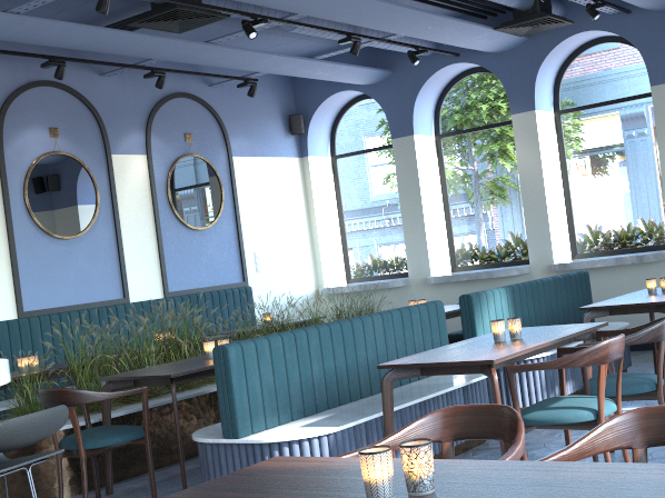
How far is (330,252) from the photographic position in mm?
12758

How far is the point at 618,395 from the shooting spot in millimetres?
4787

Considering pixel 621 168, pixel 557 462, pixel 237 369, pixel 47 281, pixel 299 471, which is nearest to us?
pixel 557 462

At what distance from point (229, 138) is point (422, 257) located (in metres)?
2.66

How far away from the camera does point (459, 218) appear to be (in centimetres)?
1187

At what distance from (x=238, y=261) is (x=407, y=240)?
2014 mm

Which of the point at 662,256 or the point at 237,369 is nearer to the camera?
the point at 237,369

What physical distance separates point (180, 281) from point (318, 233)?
2.38 m

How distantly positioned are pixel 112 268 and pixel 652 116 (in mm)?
5848

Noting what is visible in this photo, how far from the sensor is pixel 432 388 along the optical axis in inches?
242

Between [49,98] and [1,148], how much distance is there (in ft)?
2.58

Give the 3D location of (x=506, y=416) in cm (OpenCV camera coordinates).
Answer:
(56, 54, 312)

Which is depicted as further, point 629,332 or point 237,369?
point 629,332

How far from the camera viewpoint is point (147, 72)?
10.8 metres

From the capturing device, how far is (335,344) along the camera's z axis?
592 centimetres

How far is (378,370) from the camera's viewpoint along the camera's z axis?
6243 mm

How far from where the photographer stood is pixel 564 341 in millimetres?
5653

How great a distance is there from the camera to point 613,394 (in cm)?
520

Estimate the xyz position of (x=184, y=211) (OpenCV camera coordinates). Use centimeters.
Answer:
(-162, -41, 1093)

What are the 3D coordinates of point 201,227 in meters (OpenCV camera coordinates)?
(-1.45, -0.24, 11.12)

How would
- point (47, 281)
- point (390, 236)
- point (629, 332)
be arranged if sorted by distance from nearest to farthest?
point (629, 332), point (47, 281), point (390, 236)

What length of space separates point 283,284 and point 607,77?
4.53 meters
